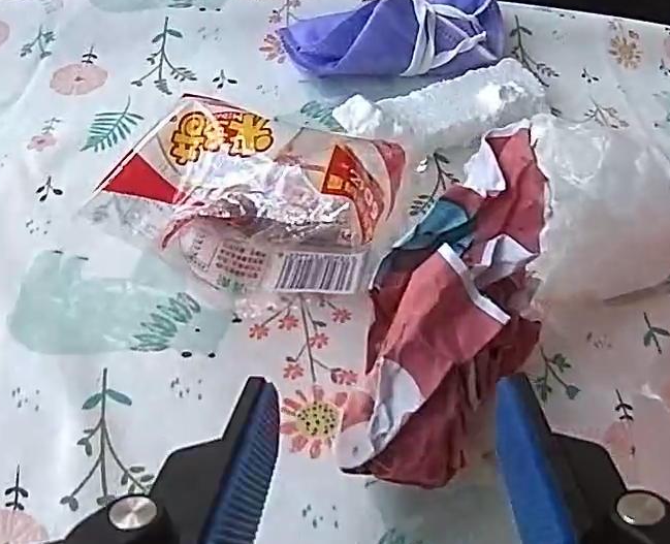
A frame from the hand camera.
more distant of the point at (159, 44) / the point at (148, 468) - The point at (159, 44).
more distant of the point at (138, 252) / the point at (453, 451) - The point at (138, 252).
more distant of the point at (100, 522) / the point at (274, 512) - The point at (274, 512).
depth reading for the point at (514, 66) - 258 mm.
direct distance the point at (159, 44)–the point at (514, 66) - 154 mm.
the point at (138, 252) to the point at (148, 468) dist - 69 mm.
